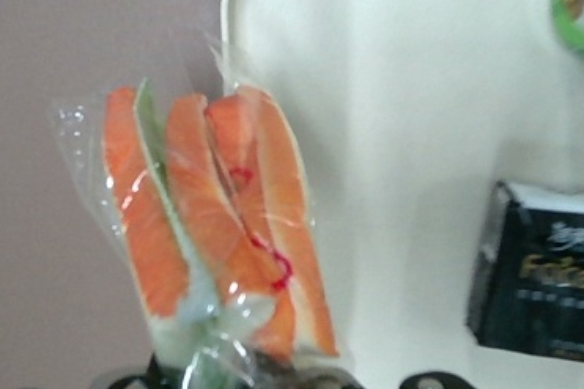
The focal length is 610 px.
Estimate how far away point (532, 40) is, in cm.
27.0
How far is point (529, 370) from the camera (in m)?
0.294
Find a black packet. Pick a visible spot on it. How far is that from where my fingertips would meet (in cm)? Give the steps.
Where the fingertips would meet: at (222, 337), depth ≈ 15.5 cm
Black packet: at (550, 270), depth ≈ 25.7 cm
Forward = object depth - fingertip depth = 25.7 - 15.5 = 10.2 cm
Right of the fingertips ≈ 13.3 cm
Down from the fingertips ≈ 0.7 cm
Straight-line distance = √(forward² + right² + down²) = √(10.2² + 13.3² + 0.7²) = 16.8 cm
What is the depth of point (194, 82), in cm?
28.4
